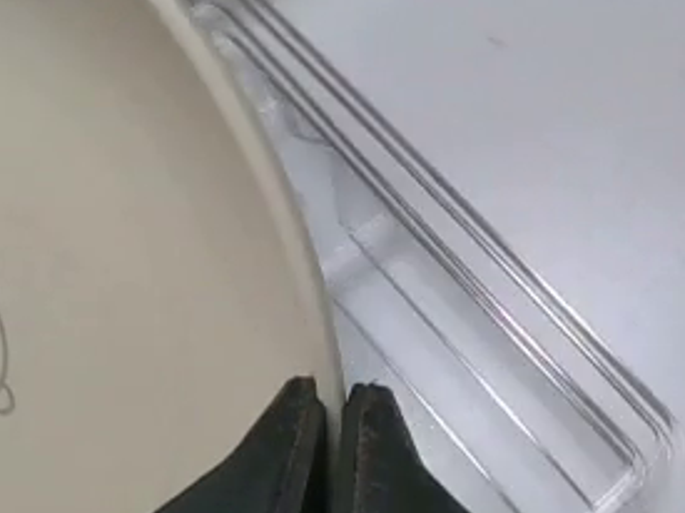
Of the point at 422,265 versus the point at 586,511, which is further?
the point at 422,265

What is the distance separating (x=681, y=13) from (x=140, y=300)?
1.578 feet

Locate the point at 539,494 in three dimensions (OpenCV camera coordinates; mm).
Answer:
(101, 122, 494)

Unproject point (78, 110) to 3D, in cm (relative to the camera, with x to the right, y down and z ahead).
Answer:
(-4.5, -2.5, 17.1)

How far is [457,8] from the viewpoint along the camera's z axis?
60.9 centimetres

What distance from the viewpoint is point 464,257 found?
551mm

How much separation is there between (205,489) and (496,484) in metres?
0.424

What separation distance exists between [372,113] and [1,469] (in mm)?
432

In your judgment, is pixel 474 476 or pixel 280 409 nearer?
pixel 280 409

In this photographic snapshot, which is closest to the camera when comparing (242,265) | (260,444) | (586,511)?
(260,444)

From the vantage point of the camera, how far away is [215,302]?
164 millimetres

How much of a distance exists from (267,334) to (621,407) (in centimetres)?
38.0

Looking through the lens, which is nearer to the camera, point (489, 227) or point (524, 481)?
point (524, 481)

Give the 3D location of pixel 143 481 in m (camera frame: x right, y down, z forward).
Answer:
(-0.036, 0.041, 0.177)

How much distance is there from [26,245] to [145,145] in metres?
0.034

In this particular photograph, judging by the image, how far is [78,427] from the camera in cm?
18.3

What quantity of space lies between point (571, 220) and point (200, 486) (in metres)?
0.466

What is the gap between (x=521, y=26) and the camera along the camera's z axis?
1.942 ft

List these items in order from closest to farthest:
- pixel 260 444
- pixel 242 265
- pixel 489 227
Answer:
pixel 260 444 → pixel 242 265 → pixel 489 227

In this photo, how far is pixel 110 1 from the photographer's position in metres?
0.160

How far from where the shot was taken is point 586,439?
0.498 meters

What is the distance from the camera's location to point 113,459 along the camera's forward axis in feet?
0.590

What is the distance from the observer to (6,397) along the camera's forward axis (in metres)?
0.192
